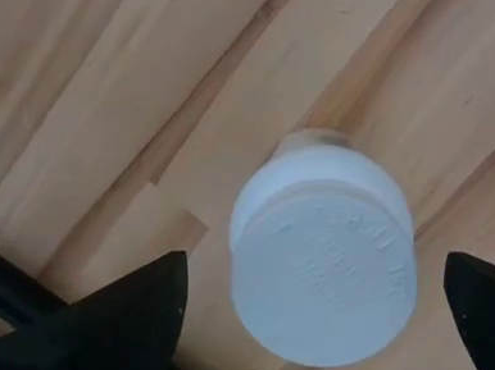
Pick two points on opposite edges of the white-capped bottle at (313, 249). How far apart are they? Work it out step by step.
Physical size ~ 4.8 cm
Edges: (230, 249), (413, 249)
Size in pixels = 413 - 230 = 183 px
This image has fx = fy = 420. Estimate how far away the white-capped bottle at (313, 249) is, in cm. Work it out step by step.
Distance = focal length * physical size / size in pixels = 420 * 4.8 / 183 = 11.0 cm
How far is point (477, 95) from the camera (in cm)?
21.9
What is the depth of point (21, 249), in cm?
25.5
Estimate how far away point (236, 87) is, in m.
0.224
